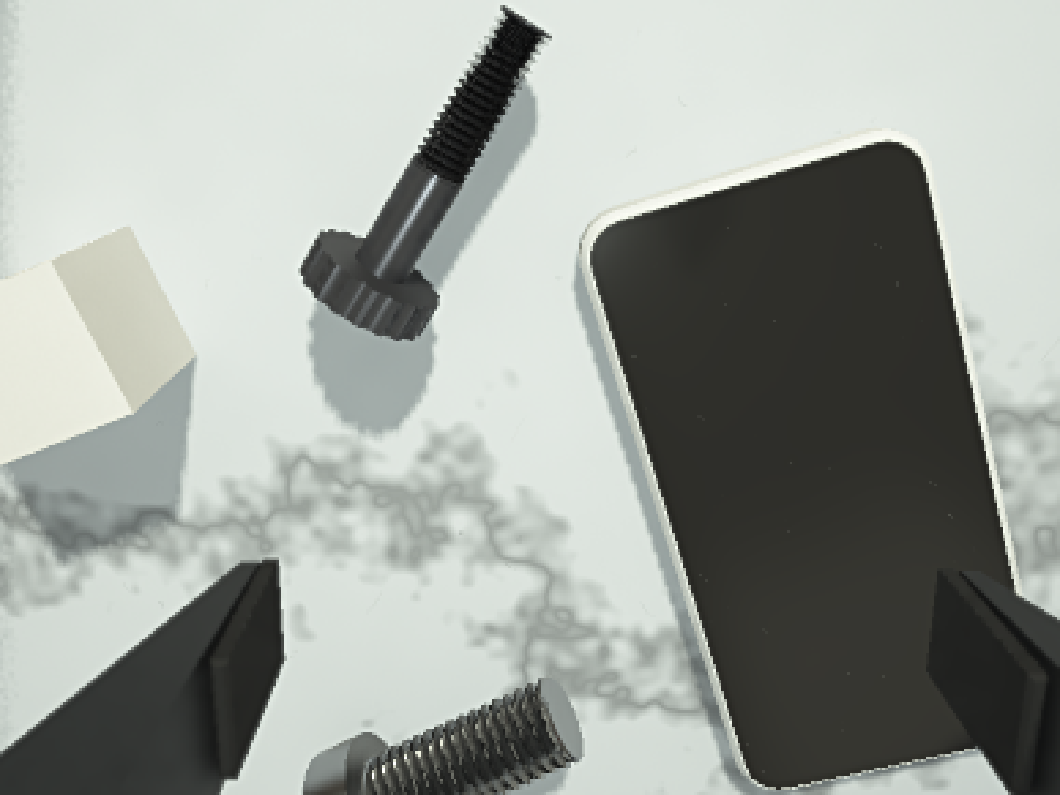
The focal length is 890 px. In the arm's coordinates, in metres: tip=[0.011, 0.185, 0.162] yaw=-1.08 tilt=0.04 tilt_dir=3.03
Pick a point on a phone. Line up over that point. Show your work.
Phone: pixel (807, 441)
Where the gripper would land: (573, 336)
Gap right in the picture ≈ 0.051 m
Gap up in the picture ≈ -0.021 m
Picture right, in the arm's axes = (cos(yaw), sin(yaw)) = (cos(-1.08), sin(-1.08)) = (0.471, -0.882)
Picture up, in the arm's axes = (-sin(yaw), cos(yaw)) = (0.882, 0.471)
Move = gap right × picture right + gap up × picture up = 0.051 × (0.471, -0.882) + (-0.021) × (0.882, 0.471) = (0.005, -0.055) m
New position = tip + move = (0.011, 0.185) + (0.005, -0.055) = (0.016, 0.130) m
Distance to move = √(0.005² + (-0.055)²) = 0.055 m
Already lined up (within 0.02 m)? 0.055 ≥ 0.02, so no
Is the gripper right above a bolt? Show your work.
Bolt: pixel (422, 198)
Where the gripper would land: (573, 336)
Gap right in the picture ≈ -0.031 m
Gap up in the picture ≈ 0.035 m
Picture right, in the arm's axes = (cos(yaw), sin(yaw)) = (cos(-1.08), sin(-1.08)) = (0.471, -0.882)
Picture up, in the arm's axes = (-sin(yaw), cos(yaw)) = (0.882, 0.471)
Move = gap right × picture right + gap up × picture up = -0.031 × (0.471, -0.882) + 0.035 × (0.882, 0.471) = (0.016, 0.044) m
New position = tip + move = (0.011, 0.185) + (0.016, 0.044) = (0.027, 0.229) m
Distance to move = √(0.016² + 0.044²) = 0.047 m
Lined up (within 0.02 m)? 0.047 ≥ 0.02, so no
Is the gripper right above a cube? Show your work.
Cube: pixel (56, 348)
Where the gripper would land: (573, 336)
Gap right in the picture ≈ -0.102 m
Gap up in the picture ≈ 0.007 m
Picture right, in the arm's axes = (cos(yaw), sin(yaw)) = (cos(-1.08), sin(-1.08)) = (0.471, -0.882)
Picture up, in the arm's axes = (-sin(yaw), cos(yaw)) = (0.882, 0.471)
Move = gap right × picture right + gap up × picture up = -0.102 × (0.471, -0.882) + 0.007 × (0.882, 0.471) = (-0.042, 0.093) m
New position = tip + move = (0.011, 0.185) + (-0.042, 0.093) = (-0.031, 0.278) m
Distance to move = √((-0.042)² + 0.093²) = 0.102 m
Lined up (within 0.02 m)? 0.102 ≥ 0.02, so no
